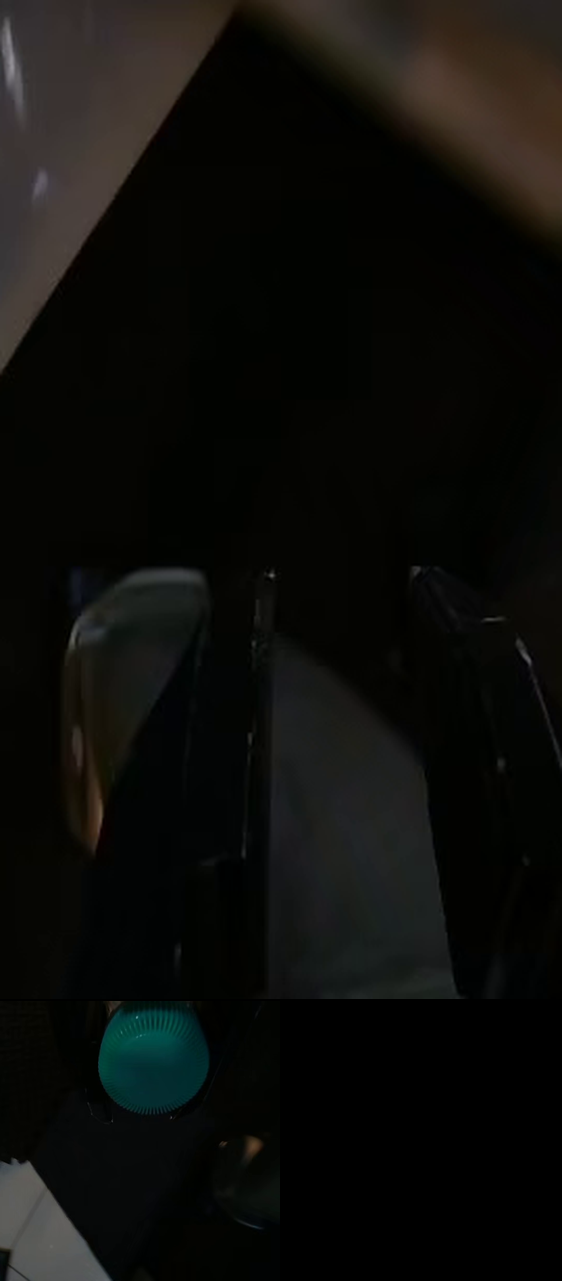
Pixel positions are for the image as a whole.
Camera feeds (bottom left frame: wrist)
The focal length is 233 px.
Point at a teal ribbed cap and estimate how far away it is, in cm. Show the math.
Position in the image: (153, 1062)
Edges: (98, 1057), (209, 1057)
Size in pixels = 209 - 98 = 111 px
Physical size ≈ 3.2 cm
Distance = focal length * physical size / size in pixels = 233 * 3.2 / 111 = 6.7 cm
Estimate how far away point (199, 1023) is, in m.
0.065
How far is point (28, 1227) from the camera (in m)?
0.650
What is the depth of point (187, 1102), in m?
0.079
